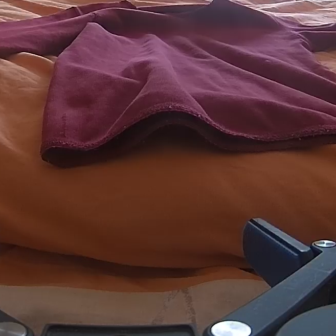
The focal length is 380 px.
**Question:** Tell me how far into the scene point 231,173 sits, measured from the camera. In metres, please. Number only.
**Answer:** 0.268

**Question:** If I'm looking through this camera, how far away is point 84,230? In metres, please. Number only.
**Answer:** 0.266

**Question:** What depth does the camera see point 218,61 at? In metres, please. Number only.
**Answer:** 0.452

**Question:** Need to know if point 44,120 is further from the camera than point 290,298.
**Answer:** yes

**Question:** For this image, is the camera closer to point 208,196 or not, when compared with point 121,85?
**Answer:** yes

